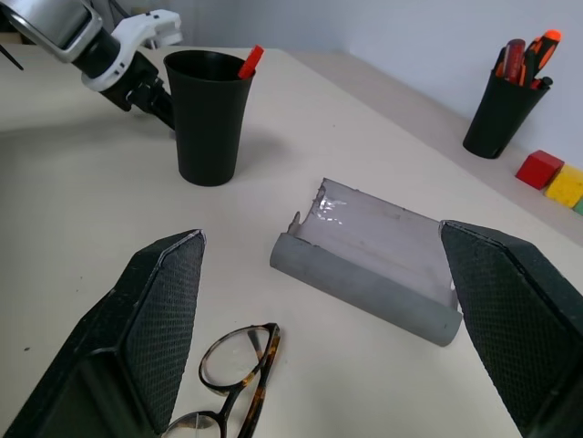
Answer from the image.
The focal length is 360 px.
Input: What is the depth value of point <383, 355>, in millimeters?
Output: Along the camera's viewing axis, point <383, 355> is 256 mm out.
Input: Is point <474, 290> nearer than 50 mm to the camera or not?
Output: nope
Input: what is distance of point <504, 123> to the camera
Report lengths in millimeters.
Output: The distance from the camera to point <504, 123> is 529 mm.
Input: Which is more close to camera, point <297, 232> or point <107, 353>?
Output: When point <297, 232> and point <107, 353> are compared by distance to the camera, the closer is point <107, 353>.
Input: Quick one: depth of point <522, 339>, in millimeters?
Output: Point <522, 339> sits 67 mm from the camera.
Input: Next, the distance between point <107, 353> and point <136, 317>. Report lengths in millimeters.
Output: The vector from point <107, 353> to point <136, 317> has a length of 7 mm.
